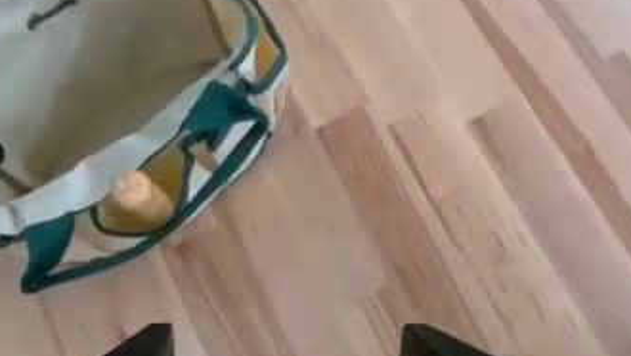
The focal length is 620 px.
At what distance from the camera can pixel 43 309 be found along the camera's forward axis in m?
0.409

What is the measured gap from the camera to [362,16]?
0.468 metres

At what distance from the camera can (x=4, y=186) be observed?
0.356 meters

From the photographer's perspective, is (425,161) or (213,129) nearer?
(213,129)

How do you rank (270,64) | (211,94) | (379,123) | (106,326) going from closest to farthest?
1. (211,94)
2. (270,64)
3. (106,326)
4. (379,123)

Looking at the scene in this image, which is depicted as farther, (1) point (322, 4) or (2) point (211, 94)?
(1) point (322, 4)

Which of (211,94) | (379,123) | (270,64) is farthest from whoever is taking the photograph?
(379,123)

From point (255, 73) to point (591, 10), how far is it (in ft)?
0.854

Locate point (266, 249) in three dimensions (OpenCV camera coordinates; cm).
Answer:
(-3.4, 4.9, 41.6)

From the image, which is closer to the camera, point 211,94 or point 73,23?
point 211,94

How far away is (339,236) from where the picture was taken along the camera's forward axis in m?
0.417

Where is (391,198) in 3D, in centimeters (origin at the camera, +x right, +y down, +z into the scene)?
(4.9, 1.4, 42.4)

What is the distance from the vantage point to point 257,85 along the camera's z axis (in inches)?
13.15

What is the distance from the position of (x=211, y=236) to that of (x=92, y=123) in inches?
4.69

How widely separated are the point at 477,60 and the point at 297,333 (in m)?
0.226

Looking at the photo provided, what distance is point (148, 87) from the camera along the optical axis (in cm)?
43.8

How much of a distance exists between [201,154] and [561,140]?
25.1 centimetres

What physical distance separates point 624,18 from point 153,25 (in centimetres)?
31.6

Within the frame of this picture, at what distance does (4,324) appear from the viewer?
0.406 meters

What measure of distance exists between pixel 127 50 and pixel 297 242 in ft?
0.554

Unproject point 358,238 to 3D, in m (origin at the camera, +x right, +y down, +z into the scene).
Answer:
(0.028, 0.041, 0.416)

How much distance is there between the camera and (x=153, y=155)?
29.9cm

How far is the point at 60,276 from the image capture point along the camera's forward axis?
302 millimetres
